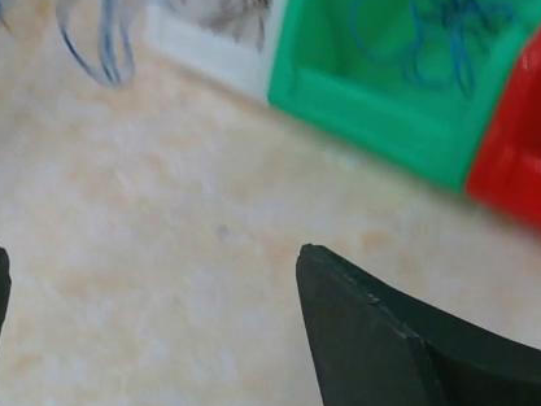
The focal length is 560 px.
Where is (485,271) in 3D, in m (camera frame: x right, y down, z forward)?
(0.099, 0.032, 0.285)

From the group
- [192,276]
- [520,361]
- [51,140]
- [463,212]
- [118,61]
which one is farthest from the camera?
[118,61]

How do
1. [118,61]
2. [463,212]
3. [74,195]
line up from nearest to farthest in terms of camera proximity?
[463,212] < [74,195] < [118,61]

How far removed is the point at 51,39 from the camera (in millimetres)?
500

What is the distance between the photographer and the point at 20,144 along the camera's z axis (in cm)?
43.2

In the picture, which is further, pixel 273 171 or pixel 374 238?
pixel 273 171

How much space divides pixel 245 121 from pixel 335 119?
0.272ft

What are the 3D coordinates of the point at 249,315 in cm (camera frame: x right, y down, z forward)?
(-1.2, 6.0, 30.3)

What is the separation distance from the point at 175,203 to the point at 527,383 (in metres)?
0.30

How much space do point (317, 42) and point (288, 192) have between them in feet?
0.29

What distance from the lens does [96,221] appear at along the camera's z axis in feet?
1.20

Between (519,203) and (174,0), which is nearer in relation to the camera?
(519,203)

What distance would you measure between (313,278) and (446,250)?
0.564 ft

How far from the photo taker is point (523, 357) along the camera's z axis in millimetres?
84

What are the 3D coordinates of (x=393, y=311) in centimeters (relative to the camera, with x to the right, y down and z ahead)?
(2.0, 1.8, 10.2)

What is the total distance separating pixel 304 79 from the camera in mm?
318

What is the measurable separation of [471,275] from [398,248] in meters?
0.04

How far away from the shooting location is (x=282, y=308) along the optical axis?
0.986 feet

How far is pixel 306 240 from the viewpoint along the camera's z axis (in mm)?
318

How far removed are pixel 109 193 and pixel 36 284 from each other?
0.08 m

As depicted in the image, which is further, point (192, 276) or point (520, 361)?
point (192, 276)

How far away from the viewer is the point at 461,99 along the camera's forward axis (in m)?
0.34

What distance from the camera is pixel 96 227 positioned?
364 millimetres
